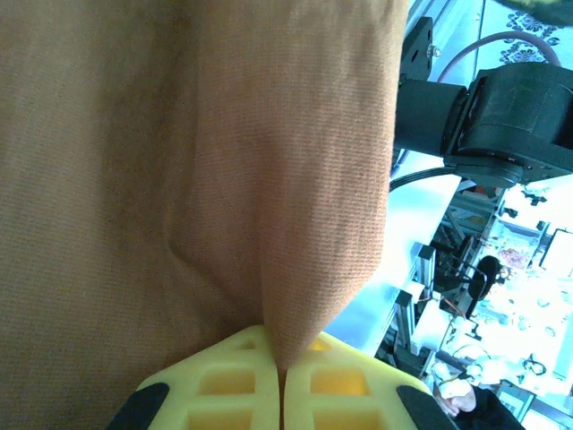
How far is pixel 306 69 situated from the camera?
0.071 meters

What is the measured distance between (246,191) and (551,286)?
337.9 centimetres

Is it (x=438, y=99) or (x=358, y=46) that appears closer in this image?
(x=358, y=46)

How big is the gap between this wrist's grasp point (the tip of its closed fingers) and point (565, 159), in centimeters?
25.8

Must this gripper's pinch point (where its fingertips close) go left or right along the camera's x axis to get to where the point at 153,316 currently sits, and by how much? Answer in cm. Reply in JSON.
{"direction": "left", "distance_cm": 3.5}

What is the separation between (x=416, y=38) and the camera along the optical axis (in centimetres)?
33.3

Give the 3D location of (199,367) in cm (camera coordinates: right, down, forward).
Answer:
(-1.6, 3.0, 7.0)

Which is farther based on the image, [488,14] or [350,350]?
[488,14]

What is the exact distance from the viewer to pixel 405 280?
720mm

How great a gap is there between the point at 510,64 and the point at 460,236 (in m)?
2.704

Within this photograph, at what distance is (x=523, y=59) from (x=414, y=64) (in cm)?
31.2

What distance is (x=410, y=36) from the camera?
0.332 m

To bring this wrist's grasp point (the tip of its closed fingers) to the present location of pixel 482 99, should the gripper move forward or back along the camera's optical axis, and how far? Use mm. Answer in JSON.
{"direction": "forward", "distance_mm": 173}

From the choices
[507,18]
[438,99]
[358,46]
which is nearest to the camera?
[358,46]

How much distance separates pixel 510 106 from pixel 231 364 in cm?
27.4

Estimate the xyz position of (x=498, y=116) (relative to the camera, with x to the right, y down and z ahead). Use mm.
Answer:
(159, -74, 254)

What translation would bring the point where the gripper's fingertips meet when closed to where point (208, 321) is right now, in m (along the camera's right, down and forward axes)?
(-0.021, -0.006, 0.003)

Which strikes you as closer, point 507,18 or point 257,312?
point 257,312

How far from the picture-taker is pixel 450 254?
7.638ft

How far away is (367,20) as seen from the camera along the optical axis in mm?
71

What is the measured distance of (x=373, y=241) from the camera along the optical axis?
7.5 cm

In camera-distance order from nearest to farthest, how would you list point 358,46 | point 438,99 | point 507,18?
point 358,46 < point 438,99 < point 507,18

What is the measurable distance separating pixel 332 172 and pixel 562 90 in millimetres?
268

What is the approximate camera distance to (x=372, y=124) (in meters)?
0.072

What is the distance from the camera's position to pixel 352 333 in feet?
1.745

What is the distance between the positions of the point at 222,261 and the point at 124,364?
0.037 meters

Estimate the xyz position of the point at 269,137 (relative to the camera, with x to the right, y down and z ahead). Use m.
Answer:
(-0.002, -0.017, 0.075)
